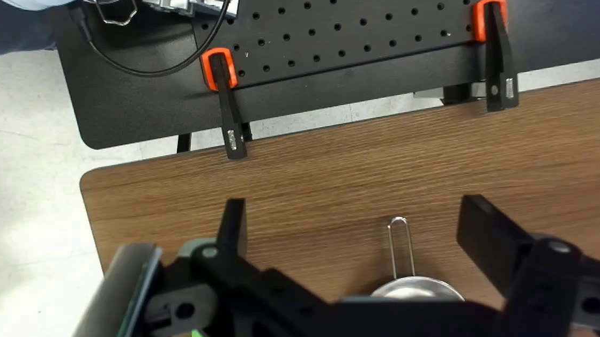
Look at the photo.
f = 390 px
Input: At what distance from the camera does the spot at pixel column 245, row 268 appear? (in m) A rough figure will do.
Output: 0.10 meters
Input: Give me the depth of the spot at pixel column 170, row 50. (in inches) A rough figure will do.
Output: 15 inches
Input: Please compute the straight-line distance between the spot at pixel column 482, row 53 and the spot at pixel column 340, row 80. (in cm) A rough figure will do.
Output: 14 centimeters
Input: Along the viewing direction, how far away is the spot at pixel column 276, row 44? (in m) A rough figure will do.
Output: 0.38 meters
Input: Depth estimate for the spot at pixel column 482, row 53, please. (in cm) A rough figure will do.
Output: 39 centimeters
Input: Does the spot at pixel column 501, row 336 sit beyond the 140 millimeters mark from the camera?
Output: nope
